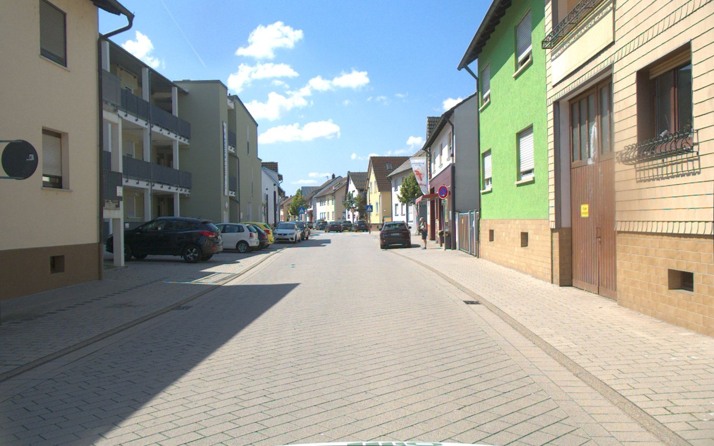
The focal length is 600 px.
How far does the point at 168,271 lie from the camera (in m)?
19.7

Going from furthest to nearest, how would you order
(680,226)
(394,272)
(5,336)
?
1. (394,272)
2. (5,336)
3. (680,226)

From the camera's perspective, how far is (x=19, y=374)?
6.60m

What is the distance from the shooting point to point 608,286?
11.5m

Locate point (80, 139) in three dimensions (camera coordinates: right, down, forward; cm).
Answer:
(-722, -195, 1536)

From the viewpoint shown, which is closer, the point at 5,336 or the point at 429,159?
the point at 5,336

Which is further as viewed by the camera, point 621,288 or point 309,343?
point 621,288

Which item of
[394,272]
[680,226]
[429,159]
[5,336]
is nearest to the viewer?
[680,226]

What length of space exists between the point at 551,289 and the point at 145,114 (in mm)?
24947

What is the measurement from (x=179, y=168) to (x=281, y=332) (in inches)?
1192

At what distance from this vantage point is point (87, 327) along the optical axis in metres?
9.49

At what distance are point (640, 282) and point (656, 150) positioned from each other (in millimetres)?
1947

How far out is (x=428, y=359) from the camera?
22.4ft

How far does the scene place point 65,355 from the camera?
24.9 ft

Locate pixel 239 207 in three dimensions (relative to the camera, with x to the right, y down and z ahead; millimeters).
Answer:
(-9074, -860, 44051)

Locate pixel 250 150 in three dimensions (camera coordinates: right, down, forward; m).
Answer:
(-9.10, -5.32, 48.74)

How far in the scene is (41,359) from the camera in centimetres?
719

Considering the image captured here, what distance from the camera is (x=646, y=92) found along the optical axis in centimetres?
913

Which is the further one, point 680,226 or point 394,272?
point 394,272

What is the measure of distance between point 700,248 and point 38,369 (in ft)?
26.8

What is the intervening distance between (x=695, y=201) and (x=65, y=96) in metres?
13.6

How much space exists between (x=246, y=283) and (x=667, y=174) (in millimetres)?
11101

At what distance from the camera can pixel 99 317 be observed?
10437 millimetres
